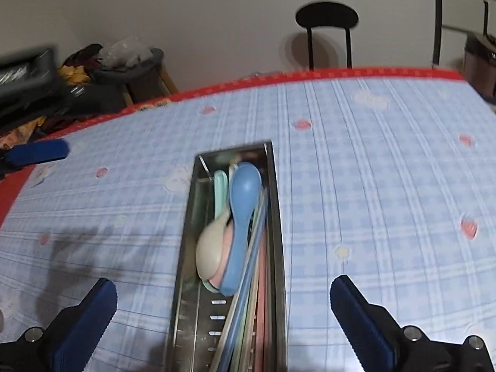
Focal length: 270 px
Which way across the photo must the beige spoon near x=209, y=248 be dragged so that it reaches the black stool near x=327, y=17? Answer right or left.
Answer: right
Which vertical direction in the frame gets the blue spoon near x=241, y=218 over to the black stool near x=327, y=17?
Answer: up
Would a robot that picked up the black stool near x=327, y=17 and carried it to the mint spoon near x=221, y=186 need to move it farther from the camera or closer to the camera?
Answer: closer
